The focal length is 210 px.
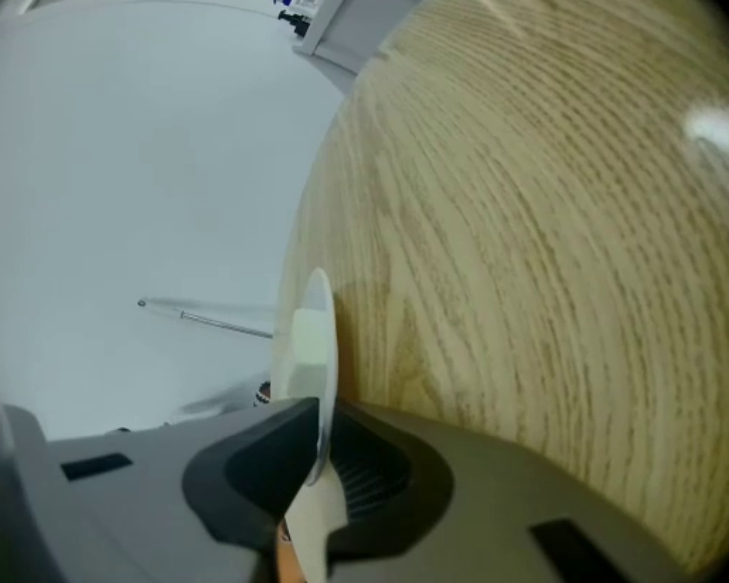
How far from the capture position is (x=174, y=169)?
1.470ft

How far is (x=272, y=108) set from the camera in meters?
0.524

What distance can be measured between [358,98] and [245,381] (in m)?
1.000

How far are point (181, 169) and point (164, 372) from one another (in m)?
0.776

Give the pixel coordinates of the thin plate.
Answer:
(307,350)

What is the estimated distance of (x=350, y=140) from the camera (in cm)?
19.3

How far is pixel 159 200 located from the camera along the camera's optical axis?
453 mm

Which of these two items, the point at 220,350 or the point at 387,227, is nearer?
the point at 387,227

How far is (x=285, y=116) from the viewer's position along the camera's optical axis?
553 mm

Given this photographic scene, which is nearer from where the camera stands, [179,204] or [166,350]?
[179,204]

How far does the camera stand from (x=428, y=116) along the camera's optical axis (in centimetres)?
10.2

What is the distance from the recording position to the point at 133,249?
450 mm

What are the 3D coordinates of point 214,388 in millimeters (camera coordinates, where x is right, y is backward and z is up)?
(-636, -733, -424)

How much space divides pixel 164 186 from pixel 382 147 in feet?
2.364

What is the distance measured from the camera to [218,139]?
1.589ft

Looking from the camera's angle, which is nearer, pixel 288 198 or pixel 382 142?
pixel 382 142

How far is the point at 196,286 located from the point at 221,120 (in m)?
0.554

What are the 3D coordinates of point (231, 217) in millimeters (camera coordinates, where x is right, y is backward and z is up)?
(-421, -587, 245)
